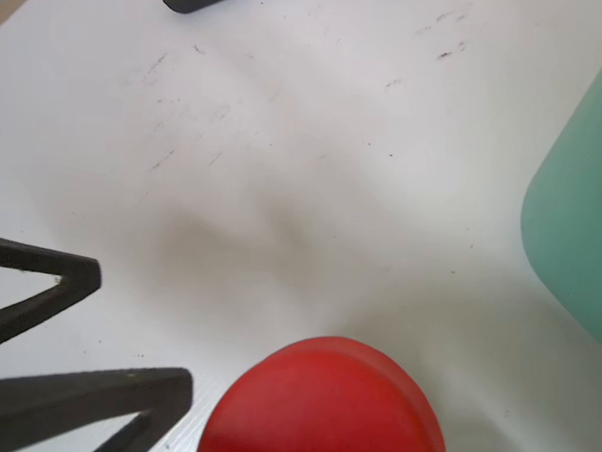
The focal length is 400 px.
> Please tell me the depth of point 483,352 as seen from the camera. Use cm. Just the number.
21.1
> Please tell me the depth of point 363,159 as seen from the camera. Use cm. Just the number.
26.1
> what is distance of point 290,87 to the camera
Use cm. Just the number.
29.1
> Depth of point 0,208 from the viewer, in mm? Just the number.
311
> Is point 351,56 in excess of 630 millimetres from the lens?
No.
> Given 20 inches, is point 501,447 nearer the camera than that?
Yes.
